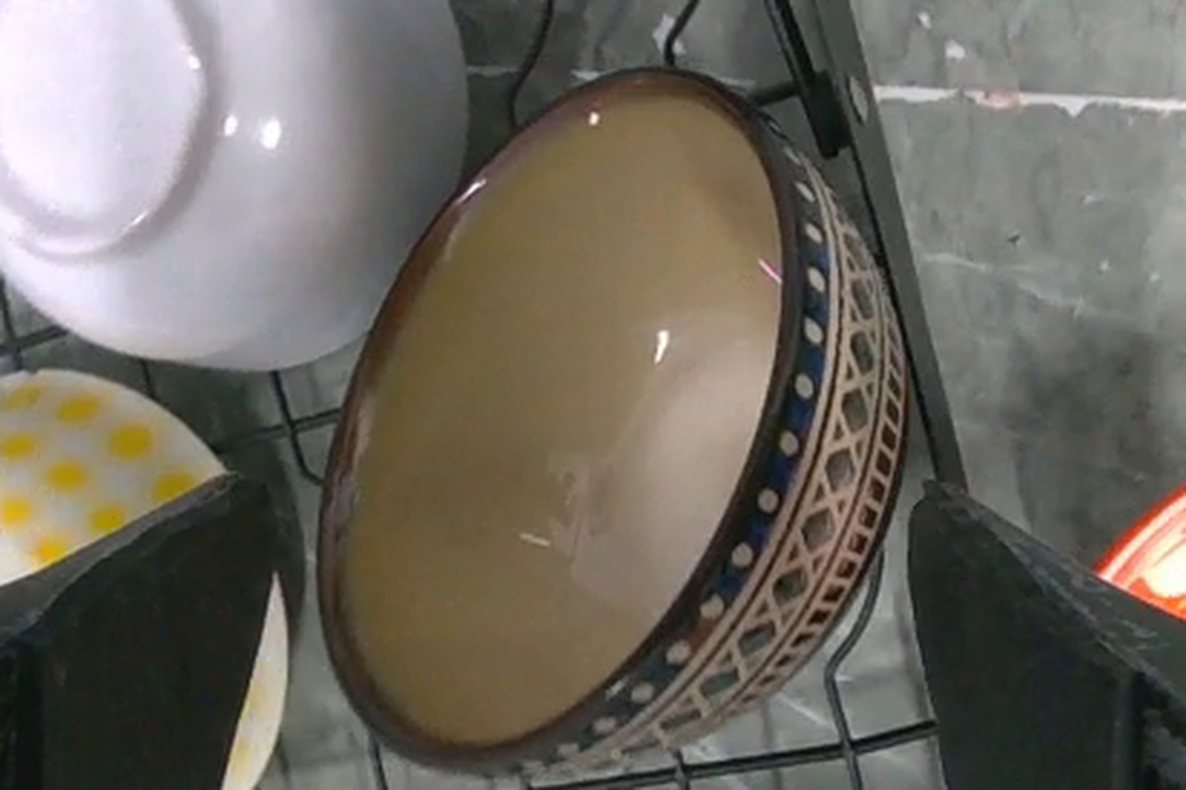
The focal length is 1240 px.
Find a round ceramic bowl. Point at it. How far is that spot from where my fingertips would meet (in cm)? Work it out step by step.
Where the fingertips would meet: at (586, 498), depth: about 14.9 cm
Round ceramic bowl: at (618, 432), depth: about 21.3 cm
Ahead = object depth - fingertip depth = 21.3 - 14.9 = 6.4 cm
Right of the fingertips: about 0.3 cm
Down from the fingertips: about -0.4 cm
Straight-line distance = sqrt(ahead^2 + right^2 + down^2) = sqrt(6.4^2 + 0.3^2 + (-0.4)^2) = 6.4 cm
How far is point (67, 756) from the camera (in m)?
0.093
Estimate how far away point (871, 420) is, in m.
0.167
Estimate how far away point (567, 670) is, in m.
0.188
